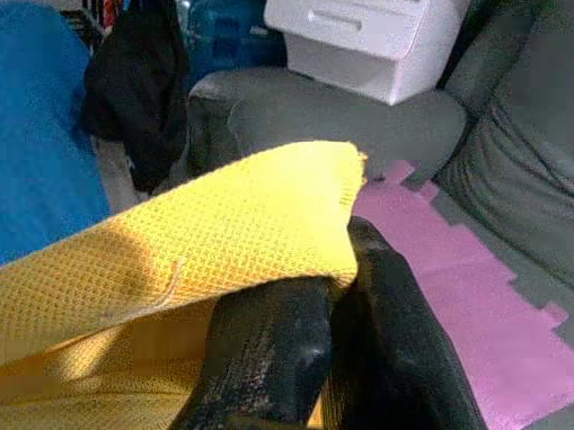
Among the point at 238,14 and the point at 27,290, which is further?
the point at 238,14

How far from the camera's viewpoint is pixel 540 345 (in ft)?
2.33

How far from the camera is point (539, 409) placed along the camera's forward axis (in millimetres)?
621

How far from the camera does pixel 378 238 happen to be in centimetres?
8.2

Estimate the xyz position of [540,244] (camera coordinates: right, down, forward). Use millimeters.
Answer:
(487, 58, 884)

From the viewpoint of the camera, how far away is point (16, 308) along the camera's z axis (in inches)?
2.47

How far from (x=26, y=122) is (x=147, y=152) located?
20.5 centimetres

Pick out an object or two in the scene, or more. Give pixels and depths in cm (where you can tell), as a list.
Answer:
- pink mat [468,321]
- grey sofa [549,176]: 88.0 cm

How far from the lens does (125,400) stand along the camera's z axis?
0.301ft

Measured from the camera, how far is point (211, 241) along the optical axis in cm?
6.2

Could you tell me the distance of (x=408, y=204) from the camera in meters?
0.92

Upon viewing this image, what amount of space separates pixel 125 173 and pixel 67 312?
3.246ft

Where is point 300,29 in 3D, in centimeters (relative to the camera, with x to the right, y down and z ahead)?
(2.8, -39.1, 97.4)

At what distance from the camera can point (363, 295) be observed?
0.215 feet

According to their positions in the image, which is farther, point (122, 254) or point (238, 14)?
point (238, 14)

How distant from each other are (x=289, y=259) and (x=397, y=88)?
0.99 m

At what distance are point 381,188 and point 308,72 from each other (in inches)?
12.94
